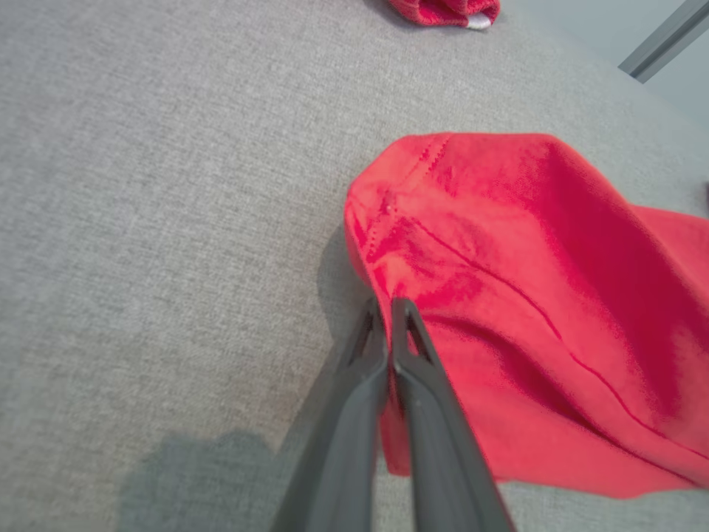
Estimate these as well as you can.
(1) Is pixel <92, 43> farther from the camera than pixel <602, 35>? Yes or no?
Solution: No
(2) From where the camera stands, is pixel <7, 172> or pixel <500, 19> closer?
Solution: pixel <7, 172>
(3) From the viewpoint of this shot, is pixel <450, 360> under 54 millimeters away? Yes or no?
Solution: No
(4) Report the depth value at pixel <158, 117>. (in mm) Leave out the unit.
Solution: 143
